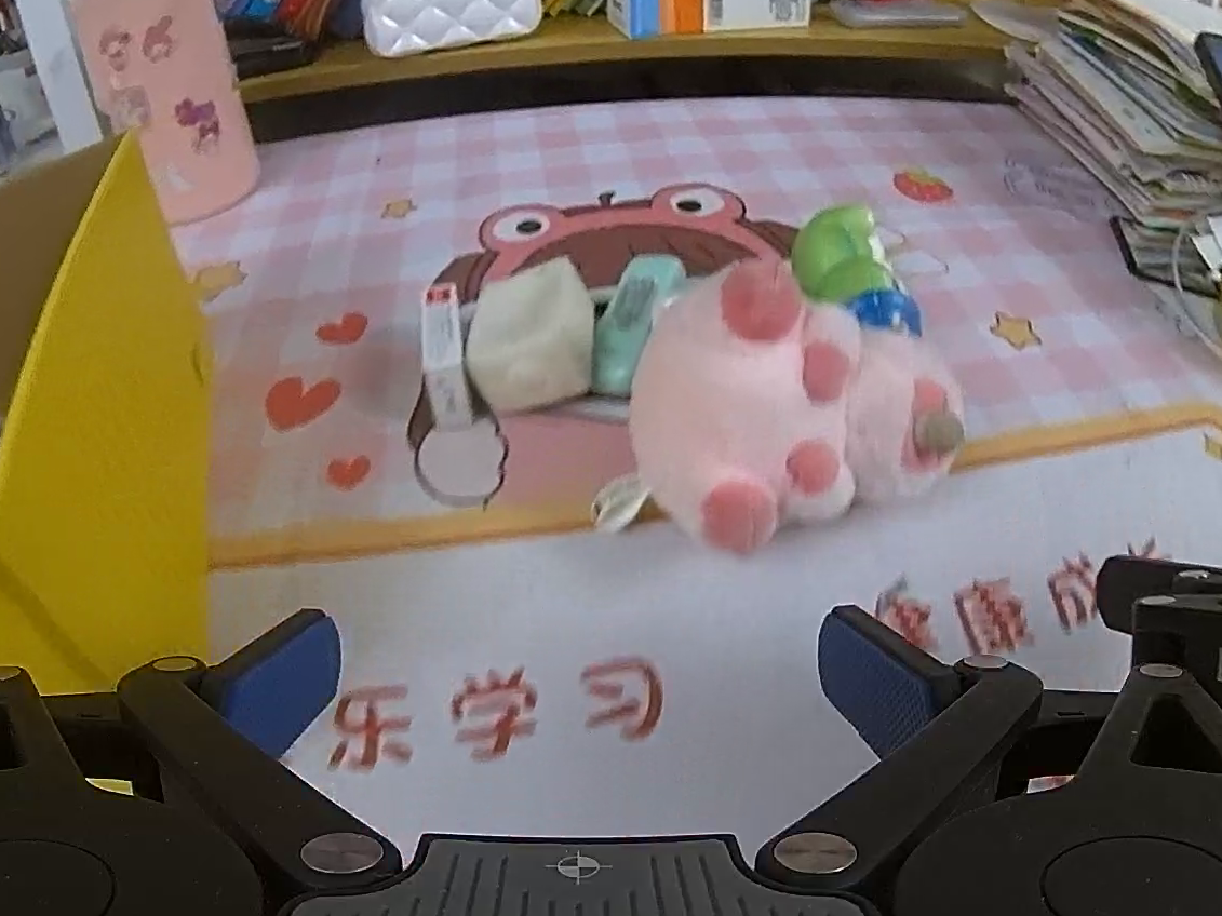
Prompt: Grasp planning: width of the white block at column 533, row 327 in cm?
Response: ~5.0 cm

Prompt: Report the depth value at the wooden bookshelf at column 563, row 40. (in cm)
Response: ~52.5 cm

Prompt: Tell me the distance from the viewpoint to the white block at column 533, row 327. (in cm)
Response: ~29.6 cm

